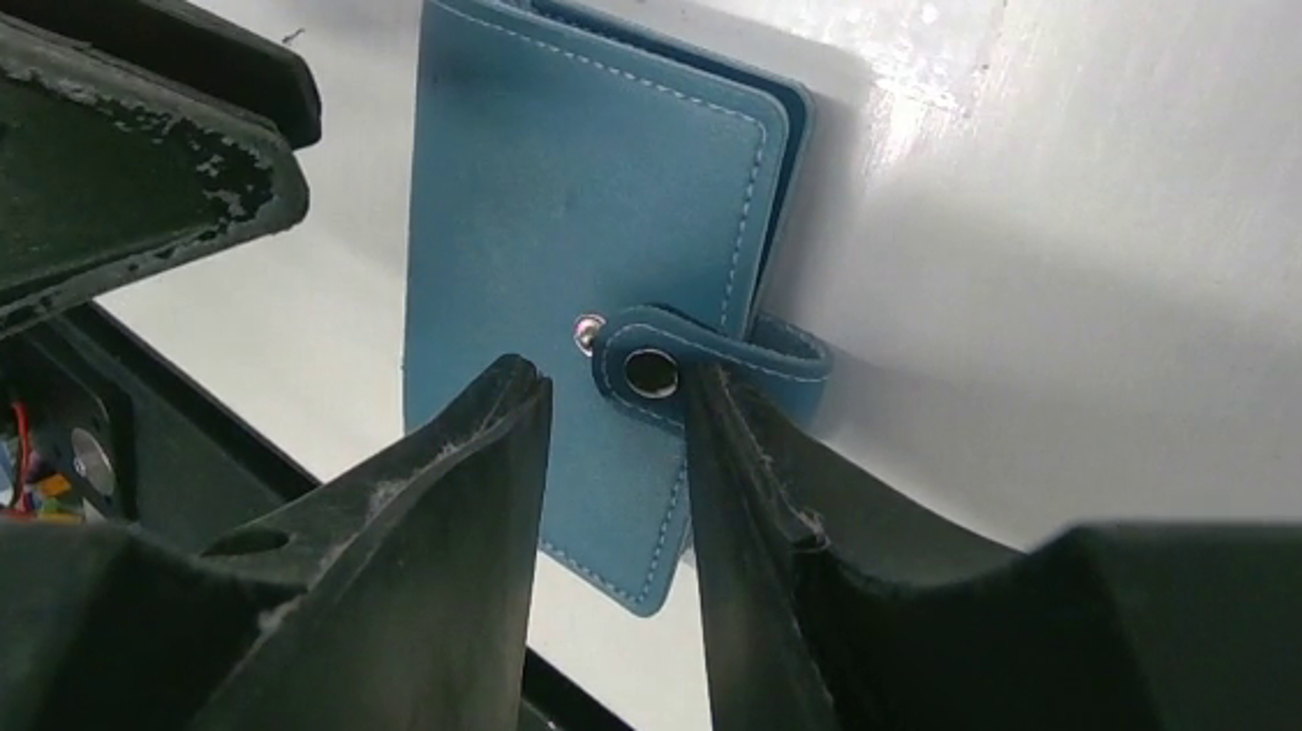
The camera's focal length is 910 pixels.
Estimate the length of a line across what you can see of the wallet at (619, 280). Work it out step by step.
True size ≈ 10.9 cm
Opposite edges: (604, 591), (633, 27)
Size in pixels = sqrt((633 - 604)^2 + (591 - 27)^2) = 565 px
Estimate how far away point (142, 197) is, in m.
0.116
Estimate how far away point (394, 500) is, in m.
0.084
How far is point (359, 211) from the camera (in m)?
0.220
